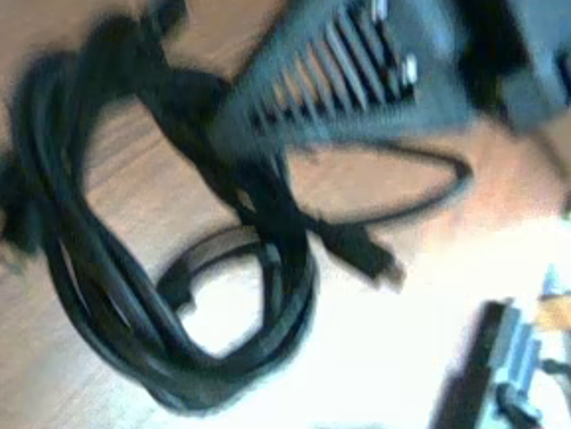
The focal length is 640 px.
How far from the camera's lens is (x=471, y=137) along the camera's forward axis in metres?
0.762

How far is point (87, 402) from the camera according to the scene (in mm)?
315

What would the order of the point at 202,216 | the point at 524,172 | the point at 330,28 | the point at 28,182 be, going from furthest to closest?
1. the point at 524,172
2. the point at 202,216
3. the point at 330,28
4. the point at 28,182

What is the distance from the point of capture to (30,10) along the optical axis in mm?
381

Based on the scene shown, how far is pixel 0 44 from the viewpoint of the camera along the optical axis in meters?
0.356

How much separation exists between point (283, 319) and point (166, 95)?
0.077 metres

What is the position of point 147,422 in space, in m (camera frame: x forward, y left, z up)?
(0.336, 0.075, -0.113)

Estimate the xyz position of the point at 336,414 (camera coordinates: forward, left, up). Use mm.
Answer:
(448, -34, -138)

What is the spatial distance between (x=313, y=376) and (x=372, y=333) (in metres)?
0.082

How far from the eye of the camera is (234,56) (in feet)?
1.669

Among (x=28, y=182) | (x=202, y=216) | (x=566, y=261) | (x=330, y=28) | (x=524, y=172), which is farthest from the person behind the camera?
(x=566, y=261)

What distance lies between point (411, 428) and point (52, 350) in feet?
0.995

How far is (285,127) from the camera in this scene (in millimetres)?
206

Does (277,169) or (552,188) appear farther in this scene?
(552,188)

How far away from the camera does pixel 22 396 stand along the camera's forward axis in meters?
0.290

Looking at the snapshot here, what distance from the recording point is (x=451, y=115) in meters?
0.206

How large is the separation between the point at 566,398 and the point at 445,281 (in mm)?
2257

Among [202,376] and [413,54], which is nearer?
[202,376]

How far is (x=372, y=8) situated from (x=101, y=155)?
231 mm

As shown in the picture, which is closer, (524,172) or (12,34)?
(12,34)

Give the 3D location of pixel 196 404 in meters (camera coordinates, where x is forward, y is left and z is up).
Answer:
(0.181, 0.026, -0.055)

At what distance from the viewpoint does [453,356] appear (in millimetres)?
581

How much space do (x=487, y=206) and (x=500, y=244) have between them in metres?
0.041
